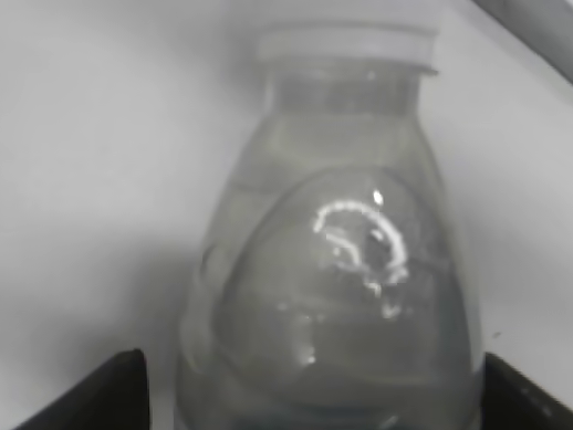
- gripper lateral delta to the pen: 5.5 centimetres right
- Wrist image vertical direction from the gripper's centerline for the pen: Up
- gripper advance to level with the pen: 3.2 centimetres
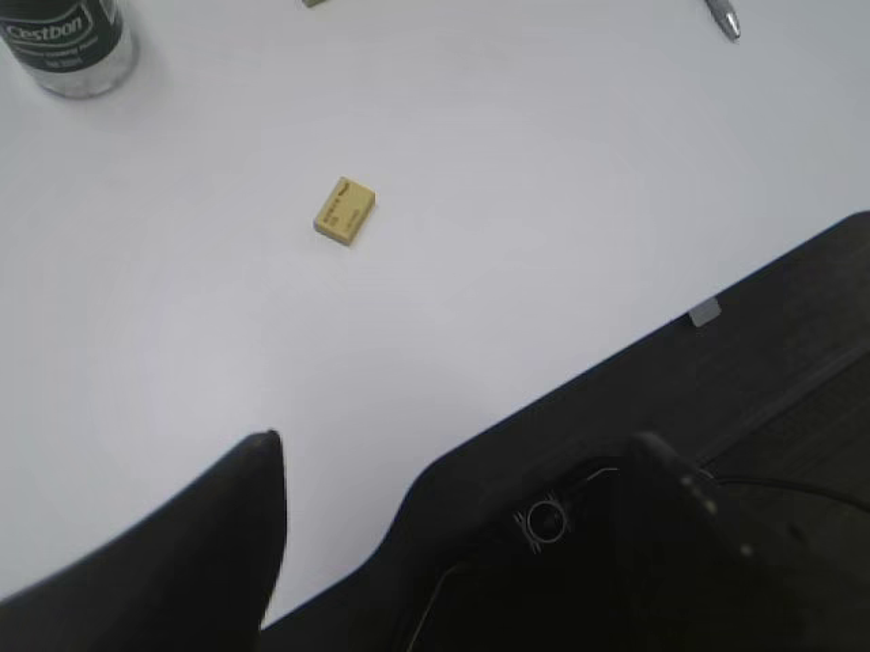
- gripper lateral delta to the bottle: 17.9 centimetres left
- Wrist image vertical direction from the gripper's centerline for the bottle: Up
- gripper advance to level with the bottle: 24.5 centimetres
